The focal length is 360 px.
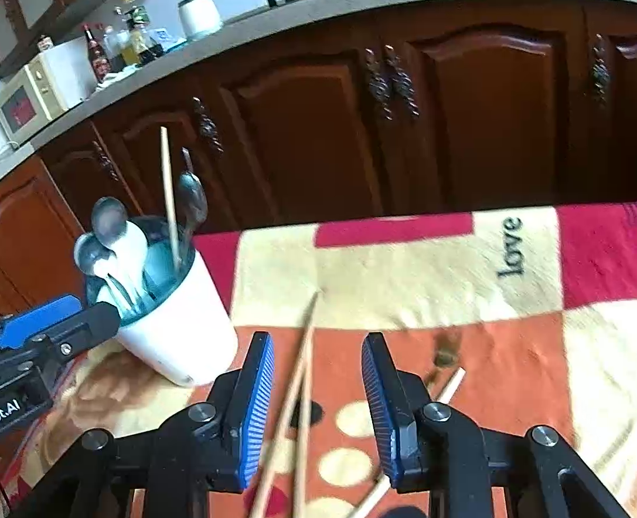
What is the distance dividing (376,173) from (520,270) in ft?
1.658

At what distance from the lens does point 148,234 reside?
0.336 m

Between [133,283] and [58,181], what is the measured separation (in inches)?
42.28

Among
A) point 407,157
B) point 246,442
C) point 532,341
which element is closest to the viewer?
point 246,442

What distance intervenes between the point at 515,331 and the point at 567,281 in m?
0.068

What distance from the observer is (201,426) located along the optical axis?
0.237 ft

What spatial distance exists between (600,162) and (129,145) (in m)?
1.152

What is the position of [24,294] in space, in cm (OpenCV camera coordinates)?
(-100.7, 12.6, 93.9)

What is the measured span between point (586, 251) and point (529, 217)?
6.6cm

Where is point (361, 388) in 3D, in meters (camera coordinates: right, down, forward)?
(0.036, 0.107, 0.287)

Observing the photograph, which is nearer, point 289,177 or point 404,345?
point 404,345

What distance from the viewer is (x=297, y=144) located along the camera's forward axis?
0.755m

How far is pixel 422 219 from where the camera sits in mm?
340

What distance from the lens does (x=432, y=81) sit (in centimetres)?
58.6

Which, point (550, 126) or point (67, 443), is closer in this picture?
point (67, 443)

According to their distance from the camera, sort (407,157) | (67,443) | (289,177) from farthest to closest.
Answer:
(289,177) > (407,157) > (67,443)

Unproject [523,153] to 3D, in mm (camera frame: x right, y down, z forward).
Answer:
(414, -209, 623)

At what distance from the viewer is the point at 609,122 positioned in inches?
19.90

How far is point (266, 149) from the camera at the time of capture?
78.2cm

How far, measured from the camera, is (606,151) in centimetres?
54.5

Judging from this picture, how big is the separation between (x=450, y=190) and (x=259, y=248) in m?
0.501

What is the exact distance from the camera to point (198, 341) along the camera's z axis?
305mm
